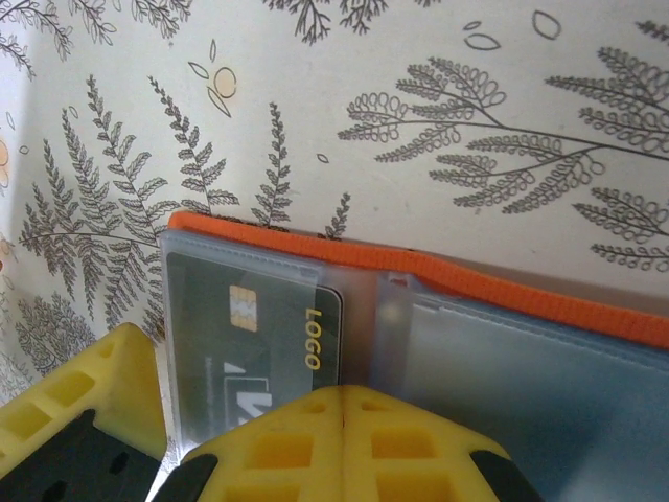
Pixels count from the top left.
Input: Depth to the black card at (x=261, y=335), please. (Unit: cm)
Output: 10.5
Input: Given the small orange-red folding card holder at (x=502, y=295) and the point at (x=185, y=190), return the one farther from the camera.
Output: point at (x=185, y=190)
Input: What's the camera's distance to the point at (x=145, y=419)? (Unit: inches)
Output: 4.7
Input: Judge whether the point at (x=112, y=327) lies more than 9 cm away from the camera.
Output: yes
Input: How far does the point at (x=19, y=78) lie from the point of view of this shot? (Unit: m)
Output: 0.146
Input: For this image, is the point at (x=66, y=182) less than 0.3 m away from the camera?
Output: yes
